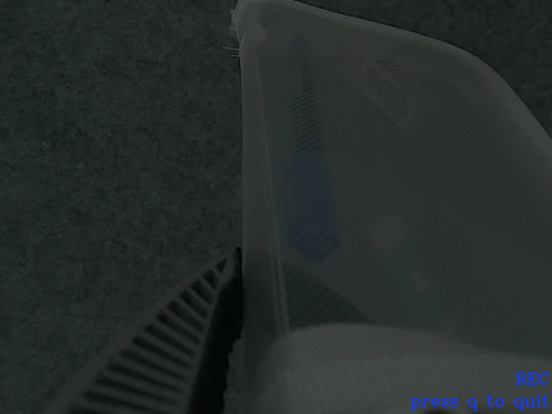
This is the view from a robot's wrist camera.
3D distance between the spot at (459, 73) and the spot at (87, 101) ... 17.7 centimetres
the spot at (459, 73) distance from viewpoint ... 24.5 centimetres
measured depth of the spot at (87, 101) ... 22.9 centimetres
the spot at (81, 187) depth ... 23.0 centimetres
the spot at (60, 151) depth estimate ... 22.9 centimetres
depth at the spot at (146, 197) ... 23.3 centimetres
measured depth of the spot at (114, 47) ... 23.0 centimetres
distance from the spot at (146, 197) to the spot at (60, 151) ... 4.2 centimetres
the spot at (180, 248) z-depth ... 23.5 centimetres
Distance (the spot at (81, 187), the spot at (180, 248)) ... 5.2 centimetres
